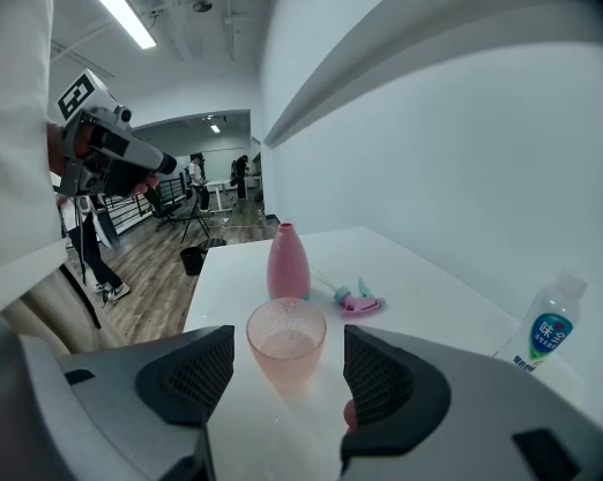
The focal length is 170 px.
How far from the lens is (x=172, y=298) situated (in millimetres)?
1327

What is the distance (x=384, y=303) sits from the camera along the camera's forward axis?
310mm

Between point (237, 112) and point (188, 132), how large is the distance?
2279mm

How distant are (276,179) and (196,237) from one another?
172.6 centimetres

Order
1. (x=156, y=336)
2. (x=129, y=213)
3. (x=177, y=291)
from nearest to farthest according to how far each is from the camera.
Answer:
1. (x=156, y=336)
2. (x=177, y=291)
3. (x=129, y=213)

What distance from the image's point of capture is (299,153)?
5.179 feet

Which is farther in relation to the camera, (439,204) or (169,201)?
(169,201)

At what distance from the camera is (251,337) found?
0.15 m

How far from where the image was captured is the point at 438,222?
0.44 meters

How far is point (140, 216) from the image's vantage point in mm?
3462

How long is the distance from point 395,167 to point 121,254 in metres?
3.64

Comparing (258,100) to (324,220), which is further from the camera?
(258,100)

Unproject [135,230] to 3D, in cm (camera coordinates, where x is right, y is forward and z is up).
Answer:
(-395.3, 315.7, 26.6)

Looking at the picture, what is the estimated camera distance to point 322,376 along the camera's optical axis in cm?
19.6

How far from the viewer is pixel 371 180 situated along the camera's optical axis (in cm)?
70.9

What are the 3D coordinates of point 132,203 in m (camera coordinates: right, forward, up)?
(-4.168, 3.177, 0.948)

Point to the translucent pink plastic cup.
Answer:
[287, 346]

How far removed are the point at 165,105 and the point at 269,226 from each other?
9.974ft
